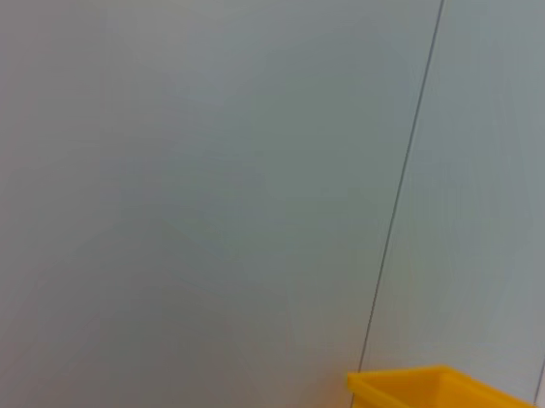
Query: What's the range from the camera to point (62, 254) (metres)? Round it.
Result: 0.35
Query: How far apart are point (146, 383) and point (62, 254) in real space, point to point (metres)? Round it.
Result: 0.11
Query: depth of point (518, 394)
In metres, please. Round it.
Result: 0.77
